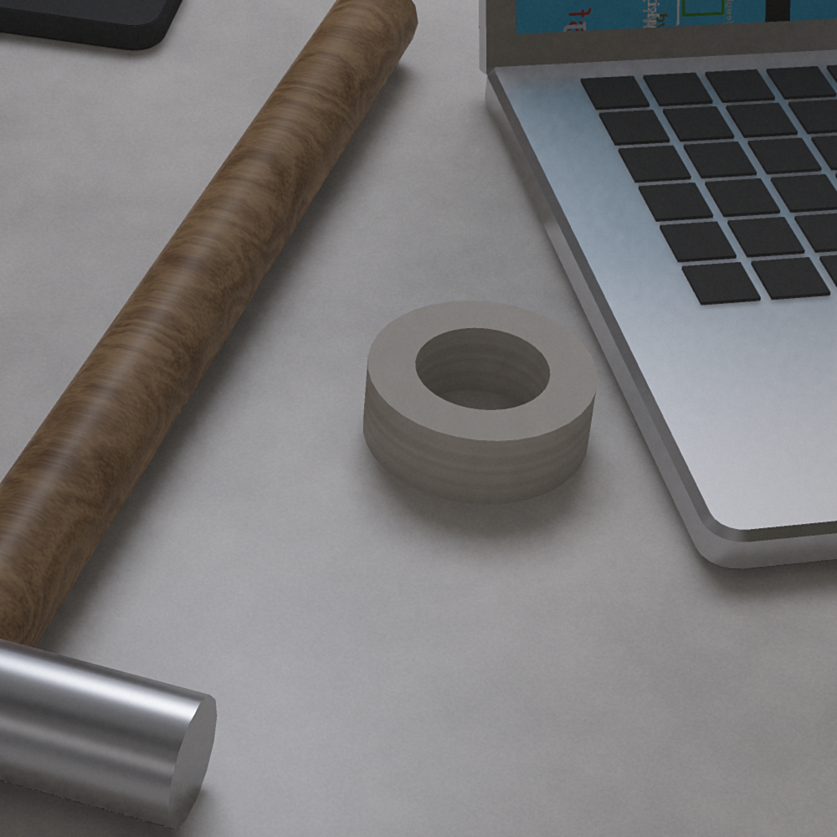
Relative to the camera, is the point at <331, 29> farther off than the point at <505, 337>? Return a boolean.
True
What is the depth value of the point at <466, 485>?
About 53.9 centimetres.
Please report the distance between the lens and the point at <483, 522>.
About 53.7 centimetres.
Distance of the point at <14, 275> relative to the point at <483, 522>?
About 14.7 centimetres.
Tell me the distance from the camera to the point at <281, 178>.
About 60.2 centimetres.
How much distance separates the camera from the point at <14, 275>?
About 59.9 centimetres.
